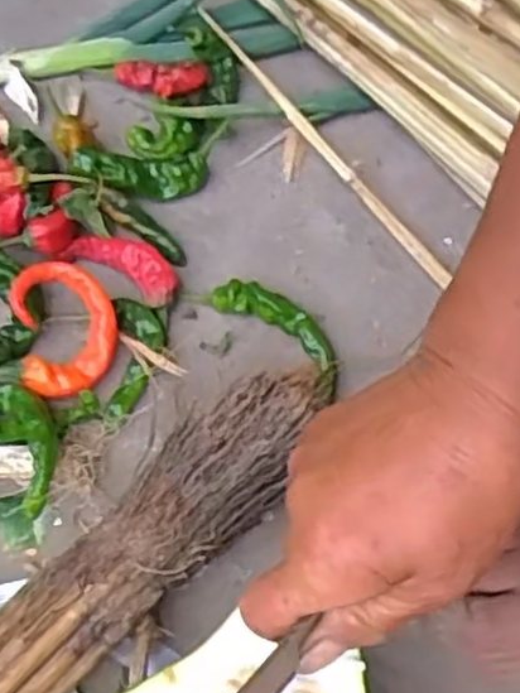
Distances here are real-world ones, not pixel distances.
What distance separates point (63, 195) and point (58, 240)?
0.027 meters

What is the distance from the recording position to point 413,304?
498 millimetres

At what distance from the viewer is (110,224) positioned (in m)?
0.518

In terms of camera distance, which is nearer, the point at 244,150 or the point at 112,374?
the point at 112,374

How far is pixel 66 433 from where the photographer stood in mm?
450

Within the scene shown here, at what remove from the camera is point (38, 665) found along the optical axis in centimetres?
35.1

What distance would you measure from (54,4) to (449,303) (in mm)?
432

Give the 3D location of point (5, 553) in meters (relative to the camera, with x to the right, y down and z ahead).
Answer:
(-0.124, 0.101, 0.421)

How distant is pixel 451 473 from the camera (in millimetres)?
284

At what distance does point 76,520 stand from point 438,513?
21.1 centimetres

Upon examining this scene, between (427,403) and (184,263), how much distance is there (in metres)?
0.252

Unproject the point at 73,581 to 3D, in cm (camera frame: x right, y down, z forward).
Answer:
(-8.0, 10.1, 37.2)

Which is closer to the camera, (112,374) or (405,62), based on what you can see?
(112,374)

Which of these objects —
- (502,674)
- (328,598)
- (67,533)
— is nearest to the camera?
(328,598)

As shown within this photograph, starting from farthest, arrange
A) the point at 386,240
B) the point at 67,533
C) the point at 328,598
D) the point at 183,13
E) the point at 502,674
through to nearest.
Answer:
the point at 183,13, the point at 386,240, the point at 67,533, the point at 502,674, the point at 328,598

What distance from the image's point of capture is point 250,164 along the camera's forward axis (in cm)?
55.6

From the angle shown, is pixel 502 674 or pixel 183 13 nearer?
pixel 502 674

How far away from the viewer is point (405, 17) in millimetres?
550

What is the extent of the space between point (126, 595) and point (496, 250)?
0.207 metres

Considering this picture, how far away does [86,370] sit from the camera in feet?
1.523

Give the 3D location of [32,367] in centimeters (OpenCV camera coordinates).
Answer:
(-11.7, 1.2, 45.6)

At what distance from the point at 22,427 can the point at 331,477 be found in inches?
7.68

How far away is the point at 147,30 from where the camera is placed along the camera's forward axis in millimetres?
599
